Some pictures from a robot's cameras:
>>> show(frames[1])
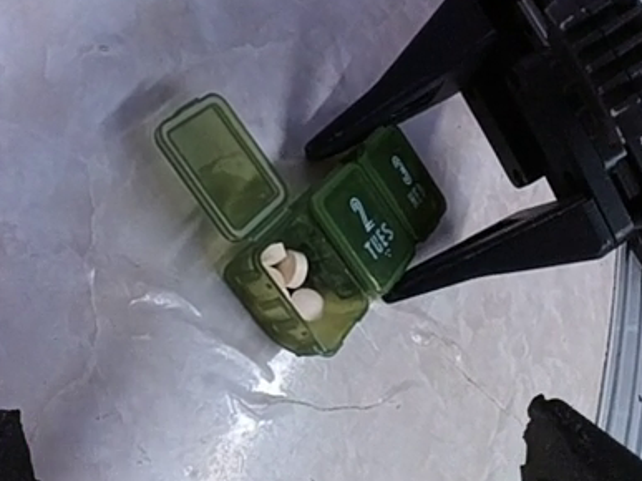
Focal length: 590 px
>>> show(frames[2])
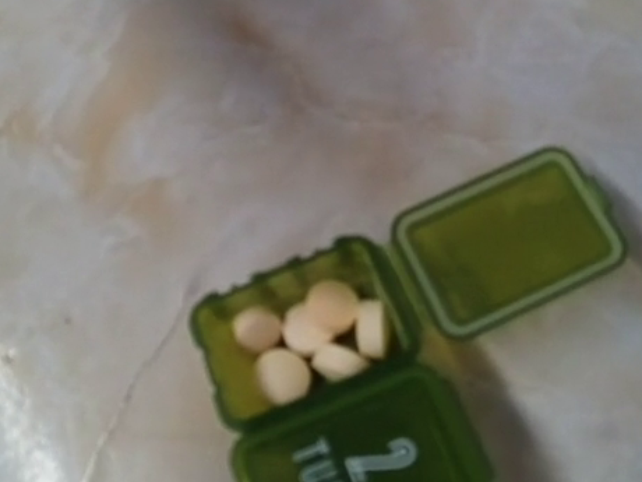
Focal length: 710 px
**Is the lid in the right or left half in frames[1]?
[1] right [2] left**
[2] left

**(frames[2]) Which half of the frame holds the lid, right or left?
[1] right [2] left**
[1] right

